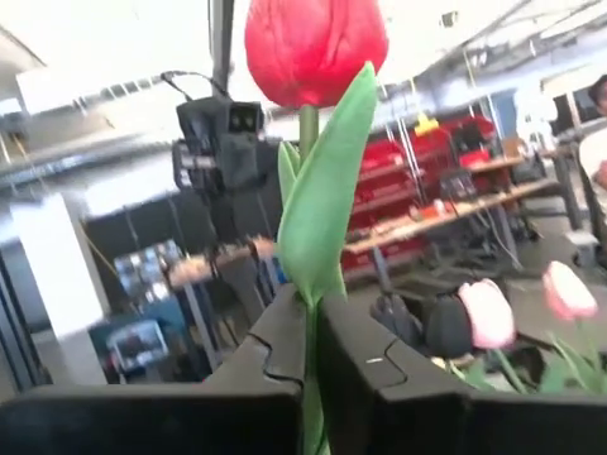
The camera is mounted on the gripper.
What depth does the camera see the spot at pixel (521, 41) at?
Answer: 4.895 metres
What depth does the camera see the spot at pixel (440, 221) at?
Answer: 3.125 metres
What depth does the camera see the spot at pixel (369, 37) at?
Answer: 0.100 metres
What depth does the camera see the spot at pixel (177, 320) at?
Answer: 2.524 metres
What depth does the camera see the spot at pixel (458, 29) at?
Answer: 4.895 metres
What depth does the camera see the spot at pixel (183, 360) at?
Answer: 2.818 metres
